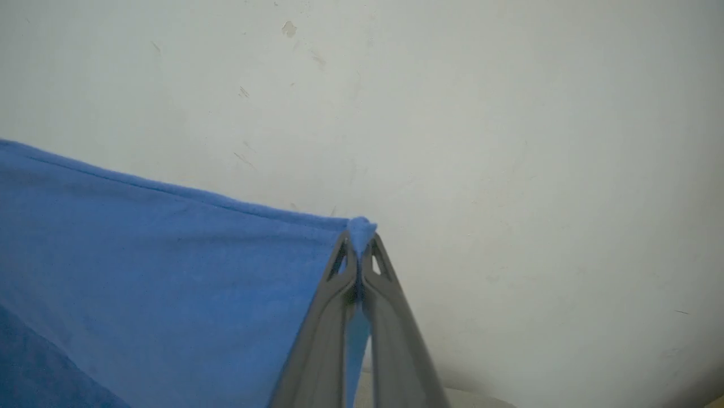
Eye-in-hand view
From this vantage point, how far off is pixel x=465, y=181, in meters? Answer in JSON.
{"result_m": 0.404}
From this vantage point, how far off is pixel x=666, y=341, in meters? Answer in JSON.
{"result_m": 0.518}
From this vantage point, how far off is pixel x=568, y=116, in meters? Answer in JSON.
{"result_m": 0.357}
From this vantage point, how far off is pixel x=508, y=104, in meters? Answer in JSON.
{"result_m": 0.358}
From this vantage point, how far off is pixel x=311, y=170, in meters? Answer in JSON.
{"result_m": 0.414}
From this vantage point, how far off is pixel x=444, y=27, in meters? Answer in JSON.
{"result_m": 0.333}
